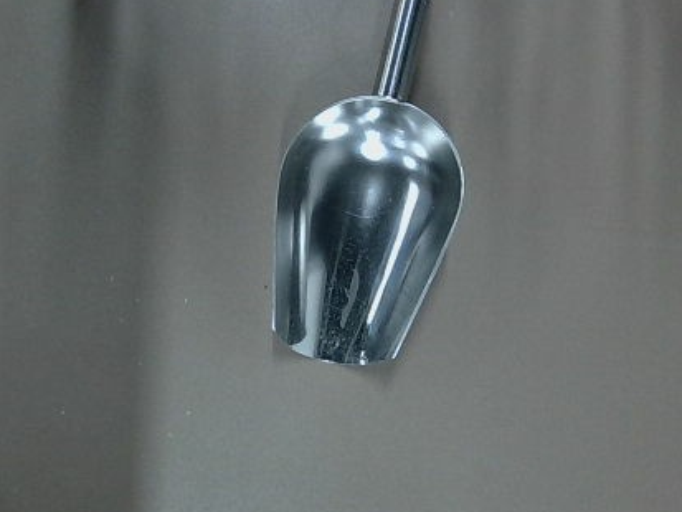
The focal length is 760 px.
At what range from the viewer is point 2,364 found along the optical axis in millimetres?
420

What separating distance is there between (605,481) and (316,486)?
0.168m

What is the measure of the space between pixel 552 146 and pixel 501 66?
0.055 metres

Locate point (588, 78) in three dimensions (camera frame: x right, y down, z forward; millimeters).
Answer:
(145, -105, 460)

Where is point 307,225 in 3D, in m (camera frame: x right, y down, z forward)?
(-0.018, -0.017, 0.417)

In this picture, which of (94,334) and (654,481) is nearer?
(94,334)

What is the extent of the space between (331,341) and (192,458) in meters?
0.104

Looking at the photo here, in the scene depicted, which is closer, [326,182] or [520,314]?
[326,182]

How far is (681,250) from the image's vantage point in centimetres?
46.3

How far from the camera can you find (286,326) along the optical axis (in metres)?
0.424

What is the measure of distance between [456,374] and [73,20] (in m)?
0.300

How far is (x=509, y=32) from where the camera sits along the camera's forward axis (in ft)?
1.497

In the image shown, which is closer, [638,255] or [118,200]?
[118,200]

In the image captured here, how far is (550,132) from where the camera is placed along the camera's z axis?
1.499ft

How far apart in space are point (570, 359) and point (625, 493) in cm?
8.4

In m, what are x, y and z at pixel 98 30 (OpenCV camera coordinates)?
(-0.139, -0.130, 0.431)

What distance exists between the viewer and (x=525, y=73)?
45.6cm

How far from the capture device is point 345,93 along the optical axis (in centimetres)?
44.5

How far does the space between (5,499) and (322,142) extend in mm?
266

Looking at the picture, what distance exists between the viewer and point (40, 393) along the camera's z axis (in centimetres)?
42.1

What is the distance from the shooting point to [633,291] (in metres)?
0.459
